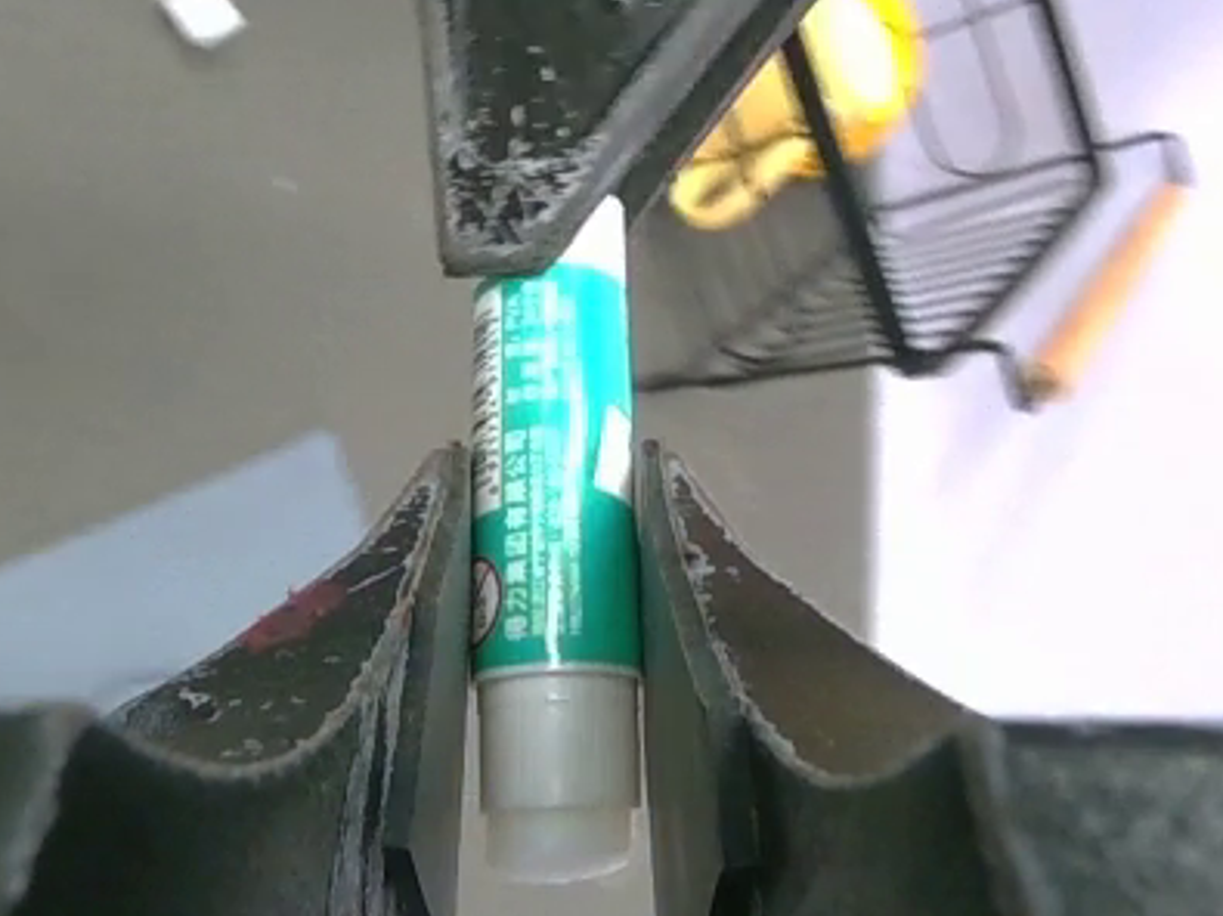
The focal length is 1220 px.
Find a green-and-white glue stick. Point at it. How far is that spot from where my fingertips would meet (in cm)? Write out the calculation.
Where the fingertips would meet: at (563, 481), depth ~ 14.9 cm
Green-and-white glue stick: at (555, 623), depth ~ 12.8 cm
Forward = object depth - fingertip depth = 12.8 - 14.9 = -2.1 cm
Right of the fingertips ~ 0.0 cm
Down from the fingertips ~ 1.2 cm
Straight-line distance = sqrt(forward**2 + right**2 + down**2) = sqrt((-2.1)**2 + 0.0**2 + 1.2**2) = 2.4 cm
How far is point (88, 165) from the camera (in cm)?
42.0
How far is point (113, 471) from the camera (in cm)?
41.1
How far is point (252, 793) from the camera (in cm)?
4.1
